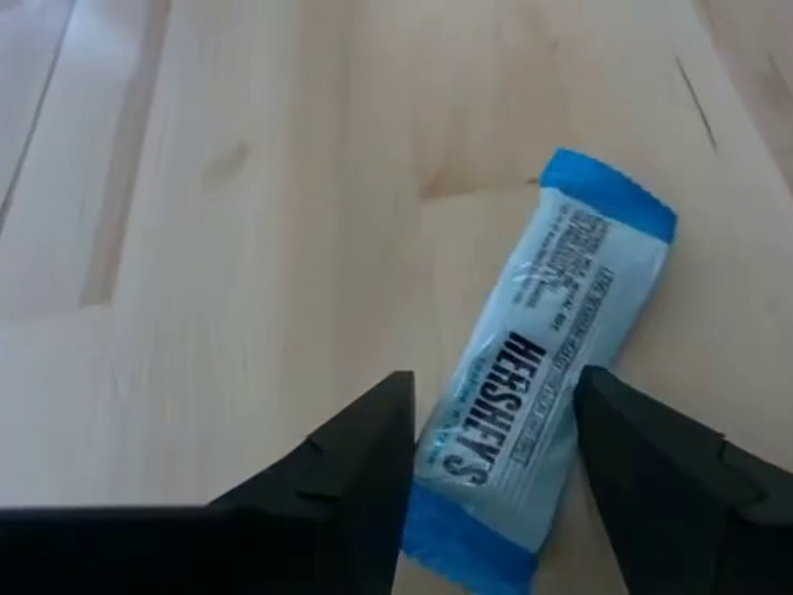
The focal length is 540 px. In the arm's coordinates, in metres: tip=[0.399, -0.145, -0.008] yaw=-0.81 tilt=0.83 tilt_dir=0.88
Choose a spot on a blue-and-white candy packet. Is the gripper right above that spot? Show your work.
Blue-and-white candy packet: at (554, 357)
Where the gripper would land: (500, 395)
Error right in the picture: about 0.010 m
Error up in the picture: about 0.003 m
Picture right, in the arm's axes = (cos(yaw), sin(yaw)) = (cos(-0.81), sin(-0.81)) = (0.689, -0.724)
Picture up, in the arm's axes = (-sin(yaw), cos(yaw)) = (0.724, 0.689)
Move = error right * picture right + error up * picture up = 0.010 * (0.689, -0.724) + 0.003 * (0.724, 0.689) = (0.009, -0.005) m
New position = tip + move = (0.399, -0.145) + (0.009, -0.005) = (0.408, -0.150) m
Length of the move = sqrt(0.009^2 + (-0.005)^2) = 0.010 m
Lined up (within 0.02 m)? 0.010 < 0.02, so yes
